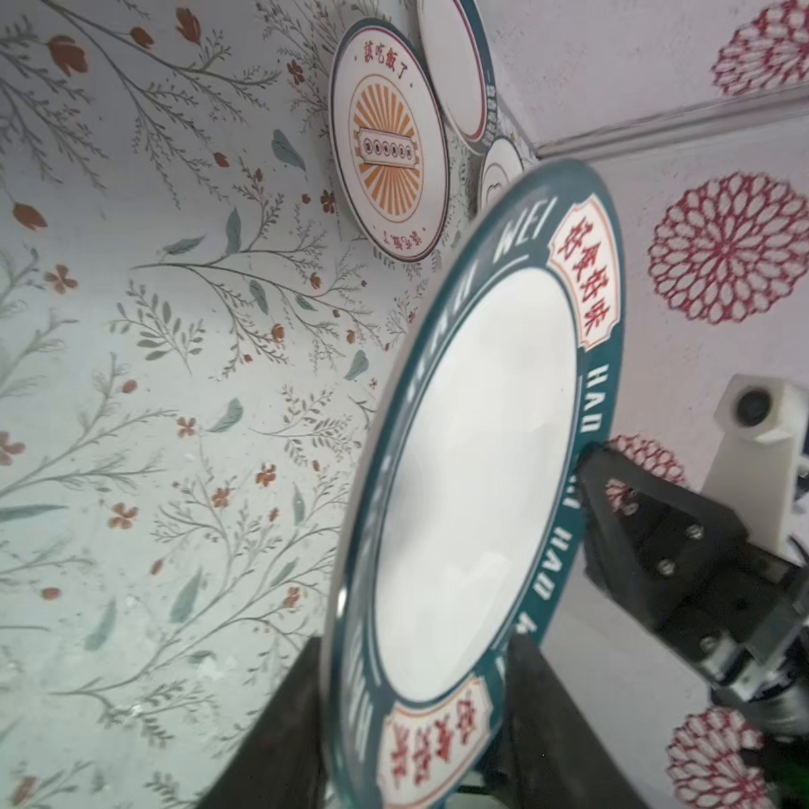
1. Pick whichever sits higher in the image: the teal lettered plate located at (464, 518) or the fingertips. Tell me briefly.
In the image, the teal lettered plate located at (464, 518) appears higher than the fingertips.
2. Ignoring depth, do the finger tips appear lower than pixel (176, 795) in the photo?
No.
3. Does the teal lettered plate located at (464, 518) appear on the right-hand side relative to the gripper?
Yes.
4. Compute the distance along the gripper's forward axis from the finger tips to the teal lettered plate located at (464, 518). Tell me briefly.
5 cm forward.
